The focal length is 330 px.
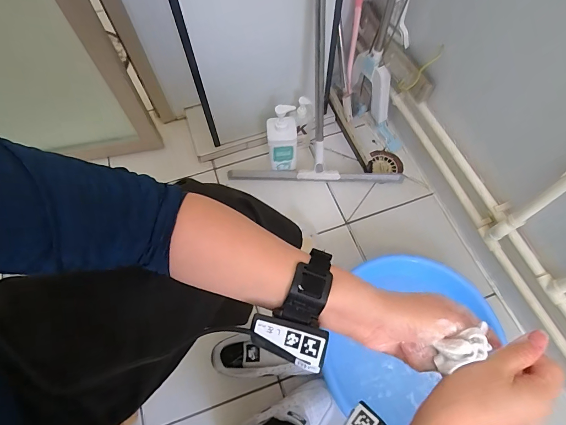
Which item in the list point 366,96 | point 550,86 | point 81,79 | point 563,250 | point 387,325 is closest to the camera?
point 387,325

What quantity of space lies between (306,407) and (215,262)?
524 mm

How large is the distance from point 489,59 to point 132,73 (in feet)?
3.254

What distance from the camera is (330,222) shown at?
930 mm

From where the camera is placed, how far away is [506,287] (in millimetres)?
800

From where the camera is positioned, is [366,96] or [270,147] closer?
[270,147]

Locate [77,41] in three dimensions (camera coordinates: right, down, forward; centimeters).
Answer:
(-47.0, -39.2, 75.7)

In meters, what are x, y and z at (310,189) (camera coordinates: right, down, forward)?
(0.080, -0.066, 0.949)

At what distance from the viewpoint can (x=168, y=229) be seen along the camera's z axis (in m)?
0.287

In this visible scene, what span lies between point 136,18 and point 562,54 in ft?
3.785

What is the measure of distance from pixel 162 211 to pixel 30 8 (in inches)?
27.52

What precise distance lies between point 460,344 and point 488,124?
716 mm

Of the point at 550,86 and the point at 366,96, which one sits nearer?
the point at 550,86

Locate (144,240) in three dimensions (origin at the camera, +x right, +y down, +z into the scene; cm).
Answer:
(-11.3, 2.3, 27.0)

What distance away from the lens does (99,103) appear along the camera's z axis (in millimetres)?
882

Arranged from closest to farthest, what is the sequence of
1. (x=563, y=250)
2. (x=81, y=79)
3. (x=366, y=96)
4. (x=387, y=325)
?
(x=387, y=325)
(x=563, y=250)
(x=81, y=79)
(x=366, y=96)

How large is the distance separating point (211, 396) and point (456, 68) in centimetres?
94.9

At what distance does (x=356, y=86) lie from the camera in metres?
0.983

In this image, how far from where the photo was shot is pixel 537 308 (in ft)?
2.271

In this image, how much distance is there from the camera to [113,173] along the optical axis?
10.67 inches

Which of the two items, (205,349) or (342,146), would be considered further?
(342,146)

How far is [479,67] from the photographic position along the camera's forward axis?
2.504 ft

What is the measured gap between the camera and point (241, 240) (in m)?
0.299
